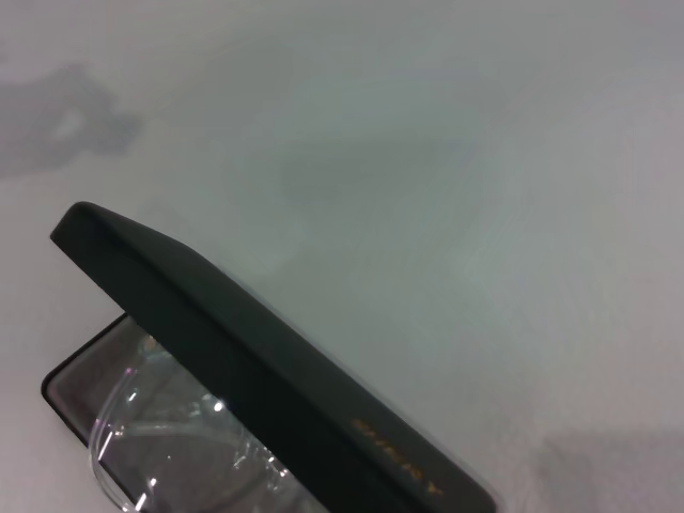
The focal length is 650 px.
depth at the surface at 190,30: 40 centimetres
distance from the surface at 452,173 to the surface at 584,236: 7 centimetres
the surface at 538,312 observed depth: 26 centimetres
